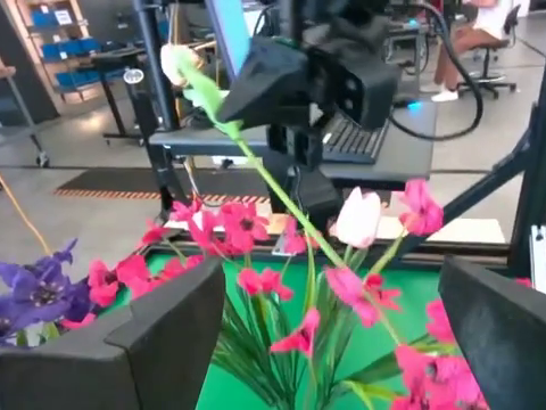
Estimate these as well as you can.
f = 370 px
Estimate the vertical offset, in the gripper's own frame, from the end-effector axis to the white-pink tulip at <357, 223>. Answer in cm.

The gripper should go 5.3 cm down.

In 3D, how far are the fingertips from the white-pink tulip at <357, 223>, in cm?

Something like 17.8 cm.

